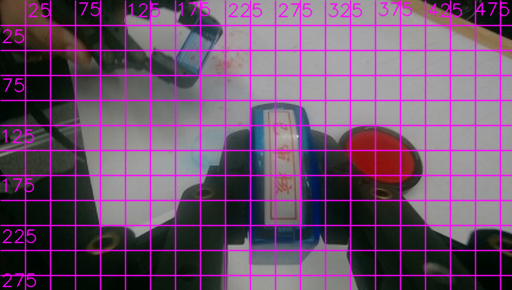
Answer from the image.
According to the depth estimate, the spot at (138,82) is 29.4 cm from the camera.
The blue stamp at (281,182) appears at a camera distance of 8.4 cm.
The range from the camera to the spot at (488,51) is 34.5 cm.
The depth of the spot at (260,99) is 27.9 cm.
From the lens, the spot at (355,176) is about 7.6 cm away.
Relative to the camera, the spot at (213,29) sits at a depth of 23.3 cm.
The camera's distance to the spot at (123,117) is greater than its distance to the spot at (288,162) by 17.3 cm.
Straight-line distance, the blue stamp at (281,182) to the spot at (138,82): 26.5 cm.
